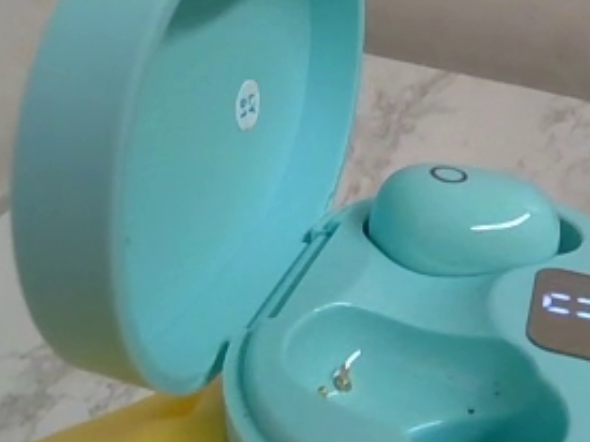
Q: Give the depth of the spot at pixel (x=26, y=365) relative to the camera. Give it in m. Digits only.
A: 0.570
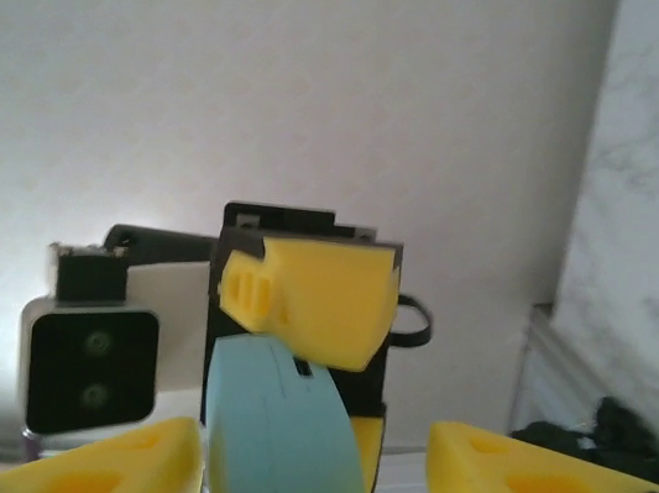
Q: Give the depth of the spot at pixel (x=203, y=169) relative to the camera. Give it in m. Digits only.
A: 0.672
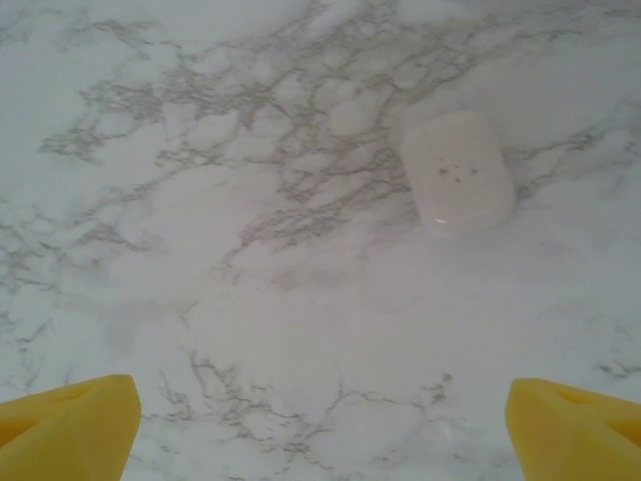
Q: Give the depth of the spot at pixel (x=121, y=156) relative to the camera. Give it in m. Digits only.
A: 0.279
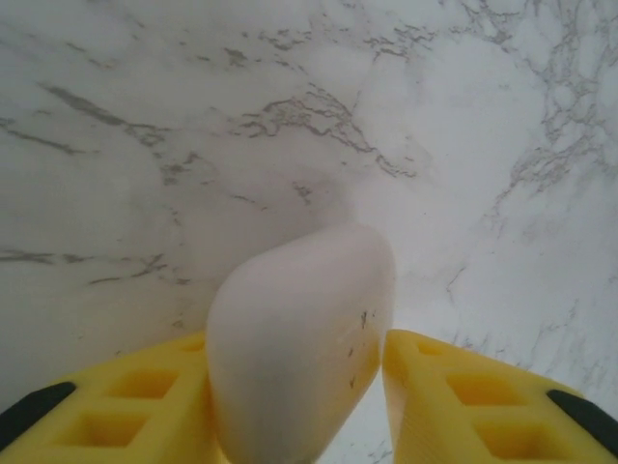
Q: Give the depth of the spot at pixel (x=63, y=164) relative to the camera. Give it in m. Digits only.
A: 0.068
